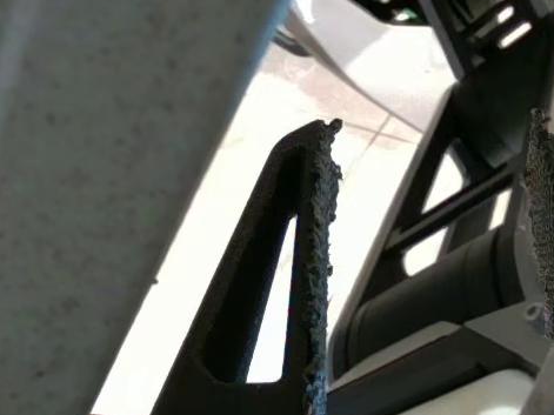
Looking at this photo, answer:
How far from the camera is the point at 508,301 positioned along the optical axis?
390 mm

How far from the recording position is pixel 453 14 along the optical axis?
2.316ft

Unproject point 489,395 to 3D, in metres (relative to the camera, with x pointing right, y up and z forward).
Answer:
(0.090, -0.079, 0.315)

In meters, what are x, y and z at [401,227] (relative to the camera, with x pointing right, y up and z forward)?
(0.088, -0.014, 0.527)

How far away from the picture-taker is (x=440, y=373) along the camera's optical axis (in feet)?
1.136

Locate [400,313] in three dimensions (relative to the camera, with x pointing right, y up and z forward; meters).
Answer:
(0.073, -0.062, 0.443)

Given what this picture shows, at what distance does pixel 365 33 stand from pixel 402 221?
0.418 m

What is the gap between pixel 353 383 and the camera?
1.289ft

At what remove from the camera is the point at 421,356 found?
0.360 m

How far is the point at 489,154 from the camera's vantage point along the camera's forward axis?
2.055 feet

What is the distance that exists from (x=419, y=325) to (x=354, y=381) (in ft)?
0.185

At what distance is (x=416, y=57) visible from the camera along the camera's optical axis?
874 millimetres

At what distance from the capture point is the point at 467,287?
41.5cm

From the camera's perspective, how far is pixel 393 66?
0.917 meters
